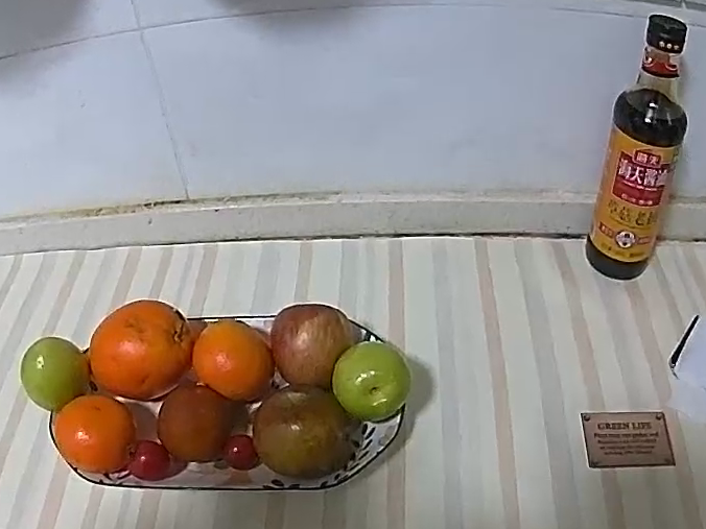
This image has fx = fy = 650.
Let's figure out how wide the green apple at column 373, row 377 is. approximately 5.2 centimeters
